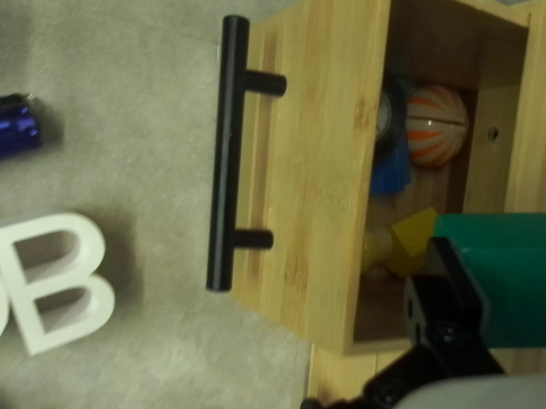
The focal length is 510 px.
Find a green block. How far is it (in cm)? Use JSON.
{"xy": [526, 252], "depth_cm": 14.8}
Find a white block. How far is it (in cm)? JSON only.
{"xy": [49, 329], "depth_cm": 25.7}
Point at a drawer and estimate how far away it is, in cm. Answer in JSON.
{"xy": [539, 64], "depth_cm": 23.0}
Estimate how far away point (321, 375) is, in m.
0.37
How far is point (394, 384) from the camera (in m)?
0.11
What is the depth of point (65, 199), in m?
0.29
